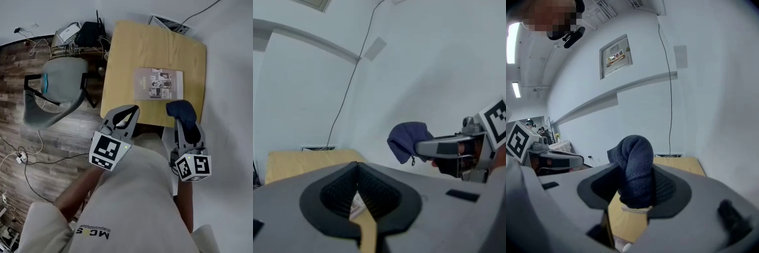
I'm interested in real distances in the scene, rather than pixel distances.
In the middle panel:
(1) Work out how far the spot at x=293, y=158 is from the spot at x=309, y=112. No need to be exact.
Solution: Estimated: 0.33 meters.
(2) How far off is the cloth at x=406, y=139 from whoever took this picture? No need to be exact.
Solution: It's 0.19 meters away.
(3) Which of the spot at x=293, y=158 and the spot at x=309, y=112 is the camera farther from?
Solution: The spot at x=309, y=112 sits farther back.
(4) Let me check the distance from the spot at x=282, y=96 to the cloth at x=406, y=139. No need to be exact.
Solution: 0.71 meters or so.
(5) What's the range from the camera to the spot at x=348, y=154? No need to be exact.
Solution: Depth: 0.73 meters.
